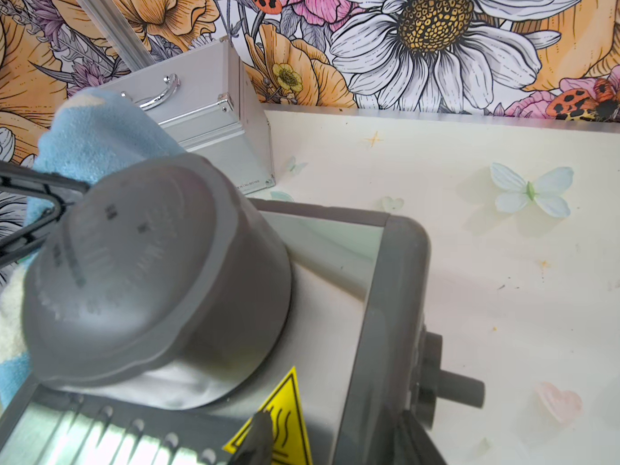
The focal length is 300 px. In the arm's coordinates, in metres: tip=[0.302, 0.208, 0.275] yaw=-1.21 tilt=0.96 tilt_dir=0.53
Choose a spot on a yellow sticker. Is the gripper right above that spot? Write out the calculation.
Yellow sticker: pixel (293, 458)
Spot straight below the gripper: (336, 425)
Error right in the image ≈ -0.013 m
Error up in the image ≈ -0.008 m
Image right, in the arm's axes = (cos(yaw), sin(yaw)) = (cos(-1.21), sin(-1.21)) = (0.353, -0.936)
Image up, in the arm's axes = (-sin(yaw), cos(yaw)) = (0.936, 0.353)
Move = error right * image right + error up * image up = -0.013 * (0.353, -0.936) + (-0.008) * (0.936, 0.353) = (-0.012, 0.009) m
Goal = tip + move = (0.302, 0.208) + (-0.012, 0.009) = (0.290, 0.217) m
Distance to move = sqrt((-0.012)^2 + 0.009^2) = 0.015 m
Lined up (within 0.02 m)? 0.015 < 0.02, so yes
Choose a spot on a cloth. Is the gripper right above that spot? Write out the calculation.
Cloth: pixel (101, 136)
Spot straight below the gripper: (336, 425)
Error right in the image ≈ -0.119 m
Error up in the image ≈ 0.121 m
Image right, in the arm's axes = (cos(yaw), sin(yaw)) = (cos(-1.21), sin(-1.21)) = (0.353, -0.936)
Image up, in the arm's axes = (-sin(yaw), cos(yaw)) = (0.936, 0.353)
Move = error right * image right + error up * image up = -0.119 * (0.353, -0.936) + 0.121 * (0.936, 0.353) = (0.071, 0.154) m
Goal = tip + move = (0.302, 0.208) + (0.071, 0.154) = (0.373, 0.362) m
Distance to move = sqrt(0.071^2 + 0.154^2) = 0.170 m
Lined up (within 0.02 m)? 0.170 >= 0.02, so no
